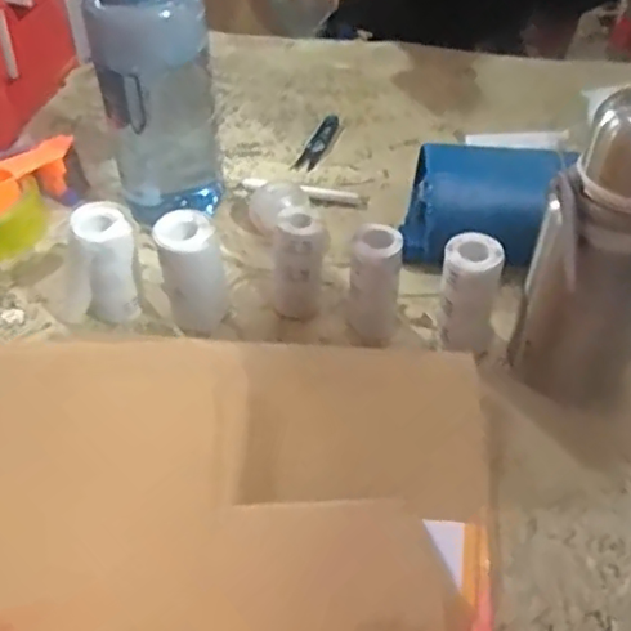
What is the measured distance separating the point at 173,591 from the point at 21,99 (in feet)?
3.52

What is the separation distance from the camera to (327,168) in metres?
0.88

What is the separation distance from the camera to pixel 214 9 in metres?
1.69

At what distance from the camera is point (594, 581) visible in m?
0.52

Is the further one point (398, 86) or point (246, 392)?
point (398, 86)

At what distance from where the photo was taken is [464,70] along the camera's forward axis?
1095 millimetres

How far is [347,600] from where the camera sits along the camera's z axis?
0.38 m

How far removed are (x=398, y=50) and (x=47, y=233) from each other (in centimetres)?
63.0

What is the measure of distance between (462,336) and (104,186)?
462 mm

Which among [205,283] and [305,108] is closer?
[205,283]

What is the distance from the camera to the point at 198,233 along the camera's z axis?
2.067ft

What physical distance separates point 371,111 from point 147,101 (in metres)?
0.33

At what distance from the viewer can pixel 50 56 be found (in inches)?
48.68

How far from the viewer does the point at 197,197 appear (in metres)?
0.82

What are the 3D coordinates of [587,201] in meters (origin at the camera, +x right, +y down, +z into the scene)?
(0.185, -0.077, 0.511)

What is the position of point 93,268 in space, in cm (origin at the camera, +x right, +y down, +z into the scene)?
(-19.4, -4.1, 64.6)

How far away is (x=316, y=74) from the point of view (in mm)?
1064

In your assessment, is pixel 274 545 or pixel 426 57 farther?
pixel 426 57

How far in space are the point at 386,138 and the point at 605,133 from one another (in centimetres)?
43.8

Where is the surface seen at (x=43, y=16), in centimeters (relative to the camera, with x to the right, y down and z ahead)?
(-43.3, -47.5, 118.7)

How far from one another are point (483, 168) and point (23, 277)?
0.47 meters

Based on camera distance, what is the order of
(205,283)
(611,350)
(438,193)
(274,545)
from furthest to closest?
(438,193)
(205,283)
(611,350)
(274,545)

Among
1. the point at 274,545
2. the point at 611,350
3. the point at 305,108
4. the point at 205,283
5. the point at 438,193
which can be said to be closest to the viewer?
the point at 274,545
